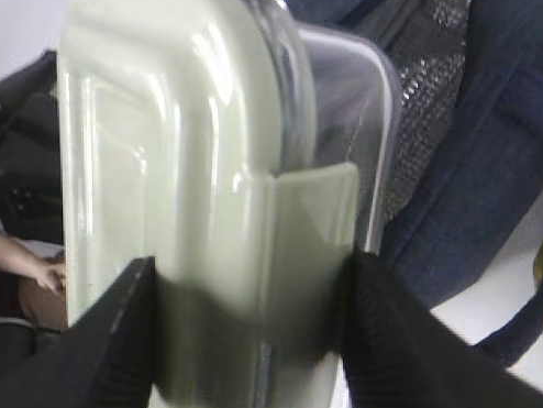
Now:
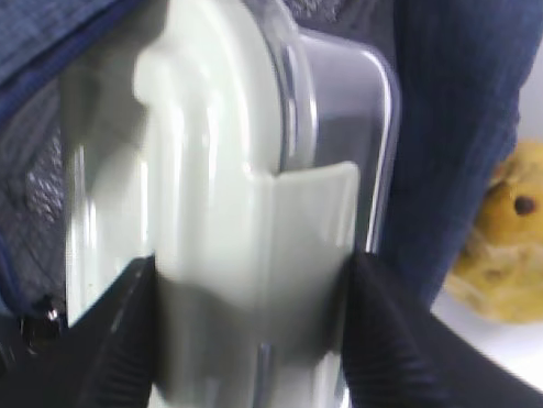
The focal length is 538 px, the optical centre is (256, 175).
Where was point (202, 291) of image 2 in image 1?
moved
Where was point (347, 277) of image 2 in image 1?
on the gripper
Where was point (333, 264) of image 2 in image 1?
moved
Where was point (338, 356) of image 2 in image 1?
moved
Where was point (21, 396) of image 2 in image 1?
on the gripper
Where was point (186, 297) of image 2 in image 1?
moved
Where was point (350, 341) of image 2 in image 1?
on the gripper
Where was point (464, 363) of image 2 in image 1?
on the gripper
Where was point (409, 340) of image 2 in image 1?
on the gripper
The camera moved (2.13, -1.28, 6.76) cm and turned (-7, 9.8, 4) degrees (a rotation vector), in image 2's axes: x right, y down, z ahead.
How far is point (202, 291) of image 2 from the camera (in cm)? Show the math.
Match in image 1: it moved, so can't triangulate
Depth ≈ 9.5 cm
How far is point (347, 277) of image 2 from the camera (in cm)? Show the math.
Match in image 1: it moves with the camera, so can't triangulate
Depth ≈ 10.6 cm
